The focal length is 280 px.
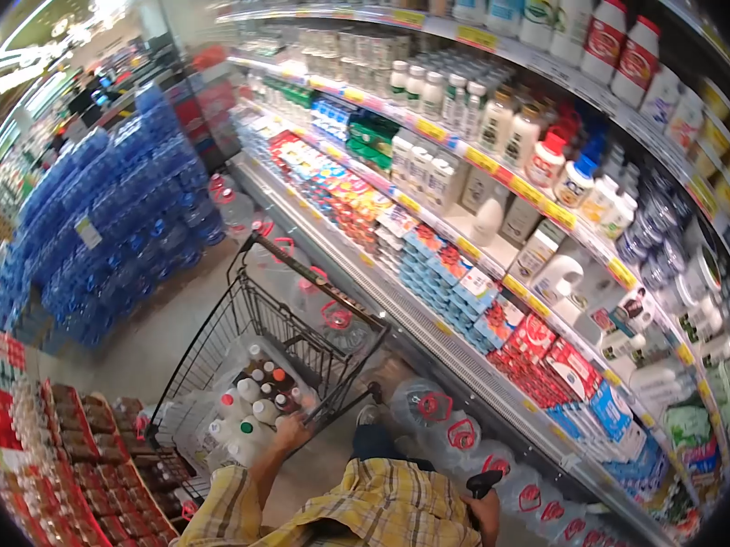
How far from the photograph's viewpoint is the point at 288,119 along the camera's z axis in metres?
1.18

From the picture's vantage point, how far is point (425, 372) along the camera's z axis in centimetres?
121.5

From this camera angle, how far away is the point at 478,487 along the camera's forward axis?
1.488ft

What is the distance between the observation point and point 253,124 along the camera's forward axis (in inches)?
48.08

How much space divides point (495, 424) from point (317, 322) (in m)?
0.94

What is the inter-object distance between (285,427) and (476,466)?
78.7 centimetres

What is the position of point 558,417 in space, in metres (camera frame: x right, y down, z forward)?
(0.782, 0.586, 0.820)

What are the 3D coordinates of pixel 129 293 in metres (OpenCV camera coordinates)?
(-1.623, 0.152, 1.420)

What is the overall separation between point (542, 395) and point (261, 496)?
99.3 centimetres

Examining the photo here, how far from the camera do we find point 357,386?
4.456 feet

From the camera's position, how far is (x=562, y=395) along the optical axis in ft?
2.39

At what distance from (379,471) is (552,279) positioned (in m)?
0.67

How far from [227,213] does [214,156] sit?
0.60 m

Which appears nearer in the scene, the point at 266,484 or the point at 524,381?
the point at 266,484

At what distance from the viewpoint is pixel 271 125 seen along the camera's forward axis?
1.24 metres

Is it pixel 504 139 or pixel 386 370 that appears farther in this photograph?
pixel 386 370

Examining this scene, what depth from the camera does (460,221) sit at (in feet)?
2.87

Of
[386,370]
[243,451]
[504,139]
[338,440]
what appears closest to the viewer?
[504,139]

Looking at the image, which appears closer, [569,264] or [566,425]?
[569,264]

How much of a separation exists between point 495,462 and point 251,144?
6.568 feet

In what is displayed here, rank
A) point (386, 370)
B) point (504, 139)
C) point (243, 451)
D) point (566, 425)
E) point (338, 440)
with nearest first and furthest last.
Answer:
point (504, 139) → point (243, 451) → point (566, 425) → point (338, 440) → point (386, 370)

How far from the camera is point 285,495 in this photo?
0.87m

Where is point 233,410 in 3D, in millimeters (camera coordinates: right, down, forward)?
(-420, 444, 750)
